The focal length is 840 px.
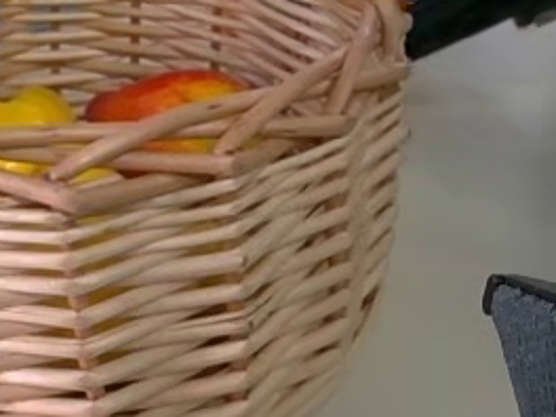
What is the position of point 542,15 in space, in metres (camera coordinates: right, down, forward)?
(0.105, -0.078, 0.361)

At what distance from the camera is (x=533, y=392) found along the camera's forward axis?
0.098m

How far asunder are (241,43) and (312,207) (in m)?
0.138

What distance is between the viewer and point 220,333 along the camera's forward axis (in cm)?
19.7

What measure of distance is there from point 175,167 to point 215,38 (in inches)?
6.65

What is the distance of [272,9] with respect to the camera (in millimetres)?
306

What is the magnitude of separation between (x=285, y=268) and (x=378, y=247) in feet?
0.135

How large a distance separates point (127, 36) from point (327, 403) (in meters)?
0.175

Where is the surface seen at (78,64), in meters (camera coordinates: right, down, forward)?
(-0.082, -0.060, 0.338)

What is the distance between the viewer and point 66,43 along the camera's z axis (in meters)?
0.334

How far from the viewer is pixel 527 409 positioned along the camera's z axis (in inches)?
3.95

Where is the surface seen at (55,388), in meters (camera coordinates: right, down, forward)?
(-0.051, 0.042, 0.187)

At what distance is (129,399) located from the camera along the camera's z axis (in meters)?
0.195

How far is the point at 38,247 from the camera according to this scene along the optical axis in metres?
0.169

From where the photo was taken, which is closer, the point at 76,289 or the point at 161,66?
the point at 76,289

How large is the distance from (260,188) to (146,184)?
29mm

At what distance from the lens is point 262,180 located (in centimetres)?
18.7

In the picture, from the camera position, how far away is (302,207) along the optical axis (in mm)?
199

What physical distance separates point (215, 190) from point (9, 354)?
0.199 feet
